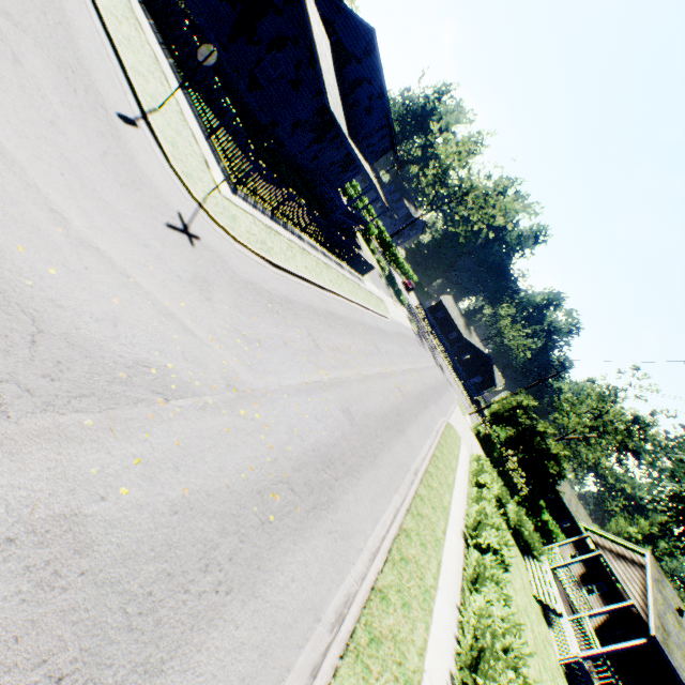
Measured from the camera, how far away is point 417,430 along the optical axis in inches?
668

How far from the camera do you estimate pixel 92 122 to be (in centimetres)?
708

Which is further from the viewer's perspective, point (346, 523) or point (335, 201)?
point (335, 201)

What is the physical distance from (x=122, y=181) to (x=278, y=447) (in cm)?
621

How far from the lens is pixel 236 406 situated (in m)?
6.34

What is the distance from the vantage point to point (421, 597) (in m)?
8.35

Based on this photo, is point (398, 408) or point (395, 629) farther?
point (398, 408)

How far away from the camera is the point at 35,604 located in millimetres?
2891

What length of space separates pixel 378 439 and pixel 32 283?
32.4 feet

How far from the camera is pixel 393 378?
18219mm

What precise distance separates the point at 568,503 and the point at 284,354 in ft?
231

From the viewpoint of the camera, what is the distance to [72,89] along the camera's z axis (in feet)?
23.3

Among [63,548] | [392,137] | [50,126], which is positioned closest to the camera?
[63,548]

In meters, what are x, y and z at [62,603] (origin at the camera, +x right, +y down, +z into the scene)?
(-2.48, 2.31, 3.03)

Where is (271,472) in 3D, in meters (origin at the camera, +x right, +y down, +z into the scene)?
(-1.30, 2.37, 6.24)

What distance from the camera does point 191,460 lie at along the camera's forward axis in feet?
16.1

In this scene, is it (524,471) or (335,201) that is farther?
(524,471)

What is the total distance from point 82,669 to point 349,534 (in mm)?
5190

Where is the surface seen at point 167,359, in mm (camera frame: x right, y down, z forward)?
(-2816, 267, 5512)

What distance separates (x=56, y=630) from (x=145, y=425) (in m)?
2.15

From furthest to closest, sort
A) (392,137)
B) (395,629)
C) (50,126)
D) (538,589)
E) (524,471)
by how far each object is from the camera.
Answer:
(524,471)
(392,137)
(538,589)
(395,629)
(50,126)

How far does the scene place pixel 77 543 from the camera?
334 cm

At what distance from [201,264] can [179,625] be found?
257 inches
